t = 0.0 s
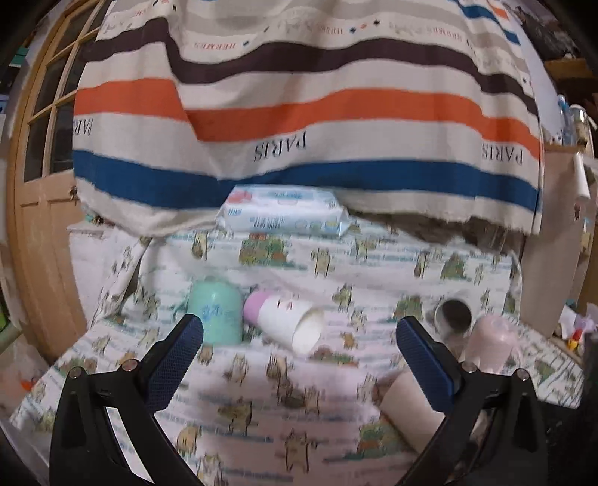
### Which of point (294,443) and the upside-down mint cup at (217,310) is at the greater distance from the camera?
upside-down mint cup at (217,310)

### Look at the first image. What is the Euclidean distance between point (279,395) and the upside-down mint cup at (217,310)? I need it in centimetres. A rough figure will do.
14

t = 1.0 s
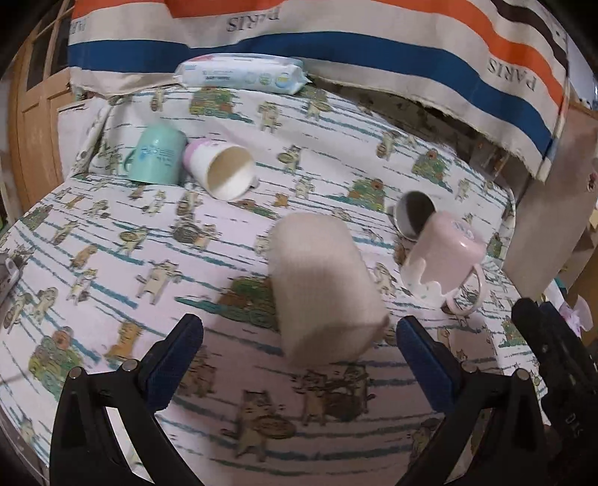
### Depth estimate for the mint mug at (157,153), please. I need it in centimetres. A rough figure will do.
27

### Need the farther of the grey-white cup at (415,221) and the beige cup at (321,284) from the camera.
grey-white cup

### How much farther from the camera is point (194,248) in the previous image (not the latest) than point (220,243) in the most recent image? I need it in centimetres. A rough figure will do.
10

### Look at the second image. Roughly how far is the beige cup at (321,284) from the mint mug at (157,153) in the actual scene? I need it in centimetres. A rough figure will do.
30

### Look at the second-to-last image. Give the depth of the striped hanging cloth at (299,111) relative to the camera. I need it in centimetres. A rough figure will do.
38

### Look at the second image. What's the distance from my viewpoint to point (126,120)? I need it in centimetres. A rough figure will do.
28

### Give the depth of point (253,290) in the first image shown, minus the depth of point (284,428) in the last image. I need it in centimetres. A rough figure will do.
26

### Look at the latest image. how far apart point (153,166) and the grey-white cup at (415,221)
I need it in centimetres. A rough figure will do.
44

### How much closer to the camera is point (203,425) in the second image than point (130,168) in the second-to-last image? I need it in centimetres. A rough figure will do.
17

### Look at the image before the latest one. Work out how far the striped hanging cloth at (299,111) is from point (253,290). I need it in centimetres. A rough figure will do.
34

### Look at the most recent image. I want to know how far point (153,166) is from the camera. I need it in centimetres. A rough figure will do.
27

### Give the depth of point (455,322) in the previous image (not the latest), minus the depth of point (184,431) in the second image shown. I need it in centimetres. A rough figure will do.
29

